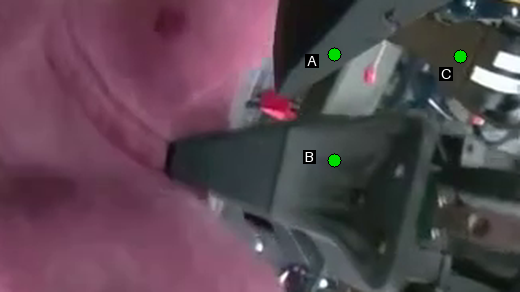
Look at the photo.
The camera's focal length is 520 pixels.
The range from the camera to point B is 0.17 m.
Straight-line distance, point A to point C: 0.47 m.
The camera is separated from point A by 0.08 m.
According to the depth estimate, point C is 0.52 m from the camera.
